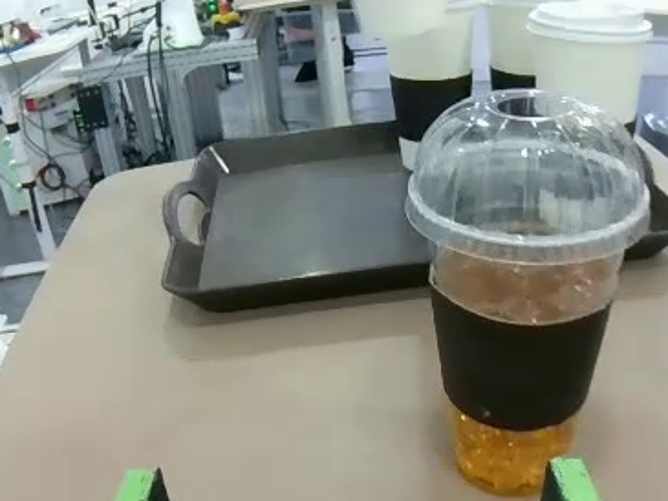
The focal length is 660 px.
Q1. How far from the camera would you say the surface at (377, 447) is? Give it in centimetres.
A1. approx. 32.7cm

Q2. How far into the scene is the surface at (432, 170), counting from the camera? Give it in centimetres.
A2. approx. 22.7cm

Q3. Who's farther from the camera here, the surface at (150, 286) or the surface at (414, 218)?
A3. the surface at (150, 286)

